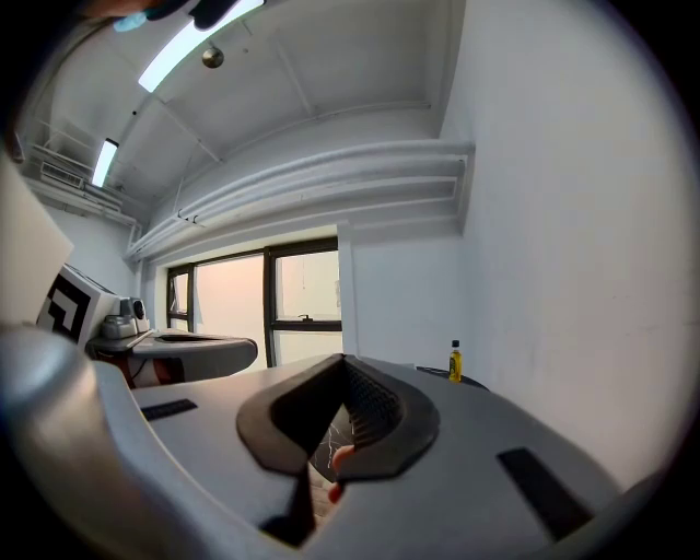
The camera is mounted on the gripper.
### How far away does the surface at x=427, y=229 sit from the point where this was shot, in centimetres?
The camera is 123.8 cm from the surface at x=427, y=229.

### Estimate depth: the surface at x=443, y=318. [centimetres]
Depth: 113.5 cm.

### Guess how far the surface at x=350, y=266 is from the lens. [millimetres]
That's 1310 mm.

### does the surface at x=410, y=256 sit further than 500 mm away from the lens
yes

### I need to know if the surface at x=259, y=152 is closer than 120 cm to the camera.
no

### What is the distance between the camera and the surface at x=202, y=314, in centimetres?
It's 200.8 cm away.

